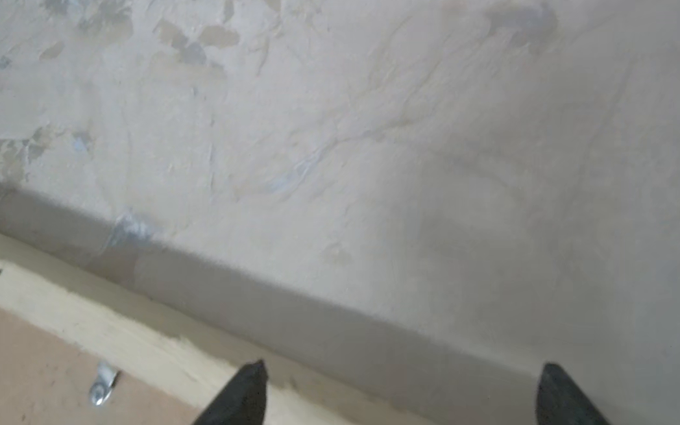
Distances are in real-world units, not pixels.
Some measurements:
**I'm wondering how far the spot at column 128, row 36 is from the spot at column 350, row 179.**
Around 12.4 centimeters.

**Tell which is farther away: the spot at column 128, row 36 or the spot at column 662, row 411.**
The spot at column 128, row 36 is more distant.

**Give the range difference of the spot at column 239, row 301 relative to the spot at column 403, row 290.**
Depth difference is 2.2 centimeters.

